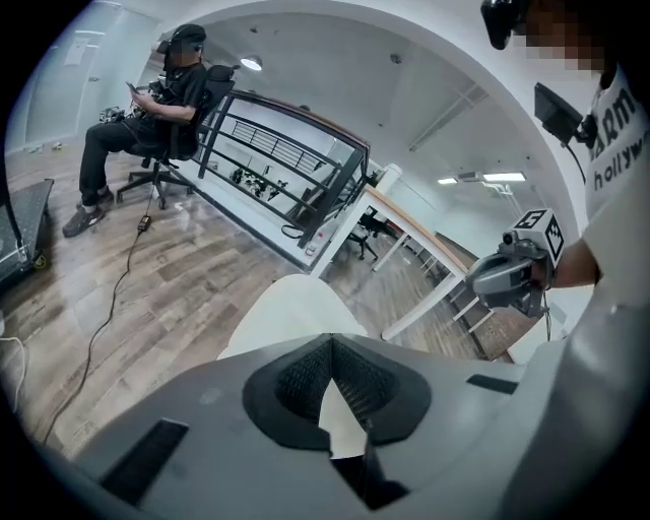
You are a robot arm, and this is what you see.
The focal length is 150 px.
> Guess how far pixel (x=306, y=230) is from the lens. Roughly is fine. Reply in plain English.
Roughly 1.17 meters.
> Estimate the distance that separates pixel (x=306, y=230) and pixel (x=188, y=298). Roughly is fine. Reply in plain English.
Roughly 0.88 meters in a straight line.
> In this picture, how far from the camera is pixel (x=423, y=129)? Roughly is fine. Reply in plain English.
The depth is 3.21 meters.
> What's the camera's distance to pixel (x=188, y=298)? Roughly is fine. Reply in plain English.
Close to 0.55 meters.
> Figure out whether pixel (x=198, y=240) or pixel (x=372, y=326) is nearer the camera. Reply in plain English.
The nearer one is pixel (x=198, y=240).
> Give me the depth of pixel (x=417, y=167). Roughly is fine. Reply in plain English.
Looks like 4.93 meters.
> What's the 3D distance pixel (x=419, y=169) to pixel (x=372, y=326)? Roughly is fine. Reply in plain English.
About 6.41 meters apart.
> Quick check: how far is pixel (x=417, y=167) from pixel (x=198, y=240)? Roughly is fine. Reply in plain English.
approx 6.86 meters
